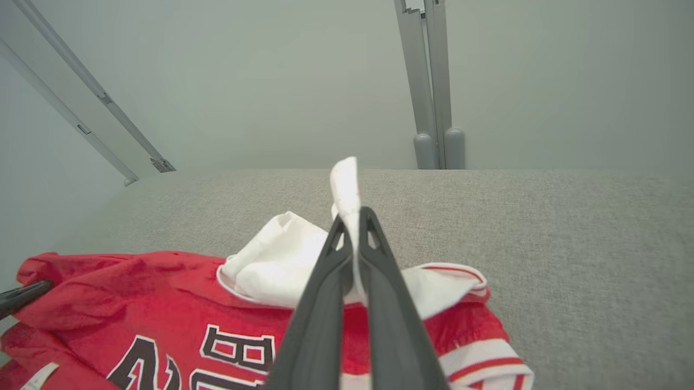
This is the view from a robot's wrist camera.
point 187,160 compared to point 134,91, nearer: point 134,91
camera-to-point 134,162 distance: 84.9 cm
camera range to point 456,27: 39.3 cm
range point 134,162 to point 167,117: 24.9 cm
point 167,117 depth value: 73.4 cm
